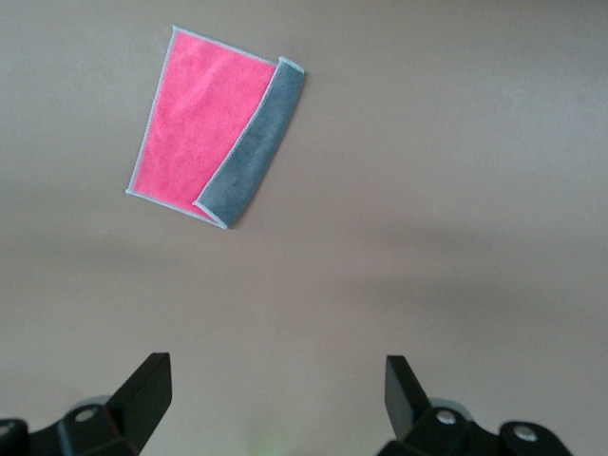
the towel near <224, 100> approach depth from the gripper tips: 373 mm
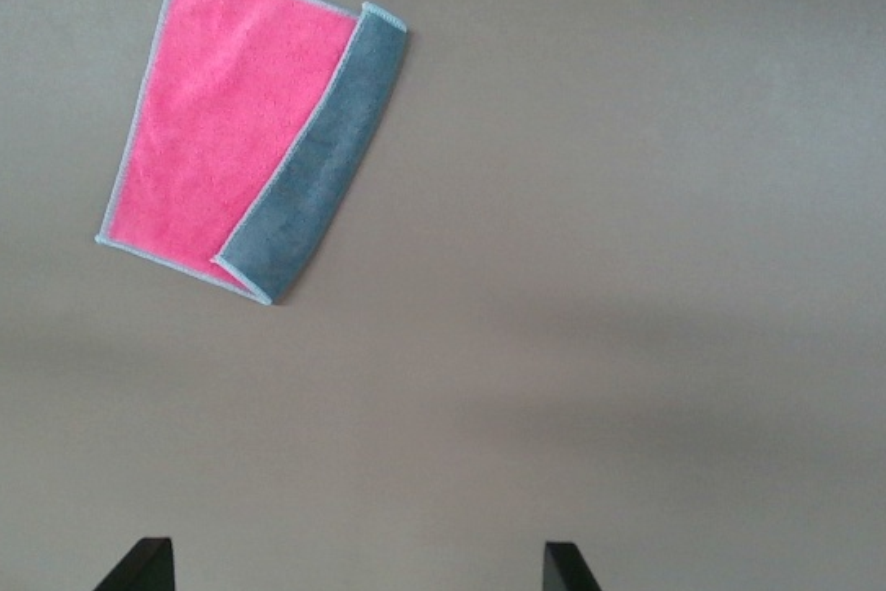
the towel near <266, 85> approach depth from the gripper tips: 366 mm
